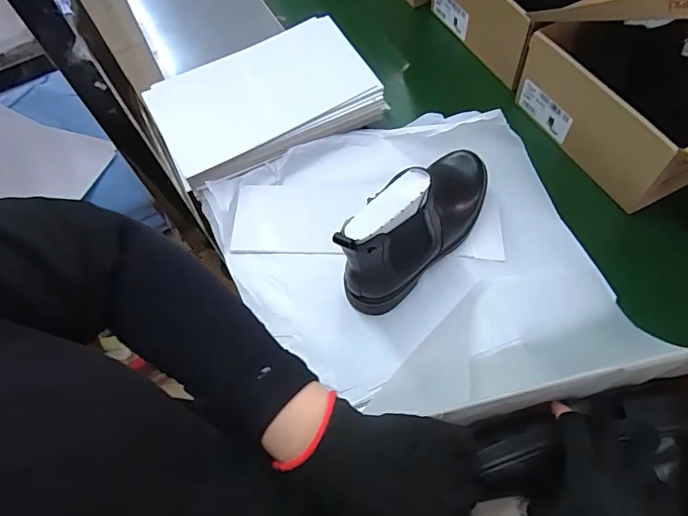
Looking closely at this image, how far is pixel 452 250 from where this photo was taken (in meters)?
0.570

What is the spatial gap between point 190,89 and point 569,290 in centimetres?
61.8

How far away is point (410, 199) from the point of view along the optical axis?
0.434 meters

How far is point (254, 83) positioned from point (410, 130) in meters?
0.266

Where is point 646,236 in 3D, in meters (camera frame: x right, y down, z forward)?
(0.405, -0.029, 0.613)

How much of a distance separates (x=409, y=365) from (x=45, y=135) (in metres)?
0.718

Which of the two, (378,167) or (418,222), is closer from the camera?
(418,222)

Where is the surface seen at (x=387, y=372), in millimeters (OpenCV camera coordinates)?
(49, 126, 513)

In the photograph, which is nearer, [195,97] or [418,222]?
[418,222]

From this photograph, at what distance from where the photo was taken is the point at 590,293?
55.8 centimetres

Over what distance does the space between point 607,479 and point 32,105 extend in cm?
97.4

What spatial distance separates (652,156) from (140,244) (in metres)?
0.565

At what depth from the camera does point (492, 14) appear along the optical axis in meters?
0.721

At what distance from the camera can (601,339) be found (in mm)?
527

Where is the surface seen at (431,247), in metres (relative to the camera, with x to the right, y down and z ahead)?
(0.097, -0.012, 0.511)

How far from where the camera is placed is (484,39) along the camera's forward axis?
0.756m

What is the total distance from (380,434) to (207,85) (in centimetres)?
61.3

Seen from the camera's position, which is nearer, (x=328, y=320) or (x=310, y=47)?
(x=328, y=320)

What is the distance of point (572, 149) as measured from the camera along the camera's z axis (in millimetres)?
663

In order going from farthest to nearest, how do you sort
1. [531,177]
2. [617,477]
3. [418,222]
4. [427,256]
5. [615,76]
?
1. [615,76]
2. [531,177]
3. [427,256]
4. [418,222]
5. [617,477]

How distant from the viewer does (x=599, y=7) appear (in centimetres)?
53.1

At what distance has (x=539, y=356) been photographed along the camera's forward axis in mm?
523

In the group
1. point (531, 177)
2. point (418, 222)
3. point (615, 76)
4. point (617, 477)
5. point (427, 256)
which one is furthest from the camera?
point (615, 76)
